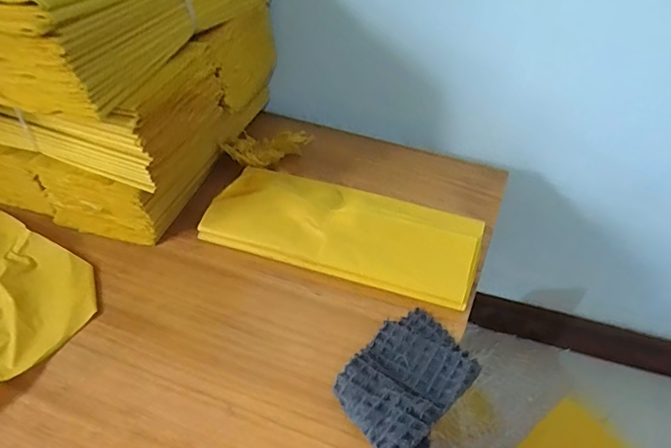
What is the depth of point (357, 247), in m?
0.516
